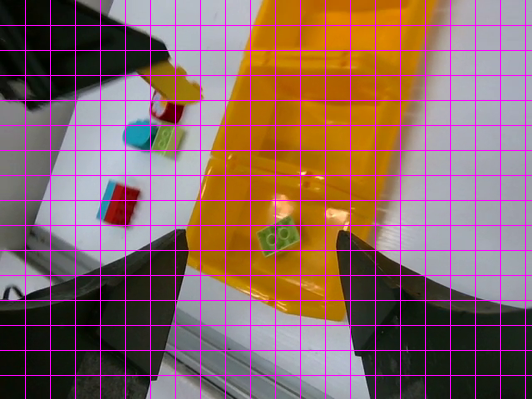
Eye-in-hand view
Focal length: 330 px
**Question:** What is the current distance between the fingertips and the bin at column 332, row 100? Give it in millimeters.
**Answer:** 278 mm

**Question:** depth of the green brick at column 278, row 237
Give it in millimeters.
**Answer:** 366 mm

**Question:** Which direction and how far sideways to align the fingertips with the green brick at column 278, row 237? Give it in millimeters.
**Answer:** right: 11 mm

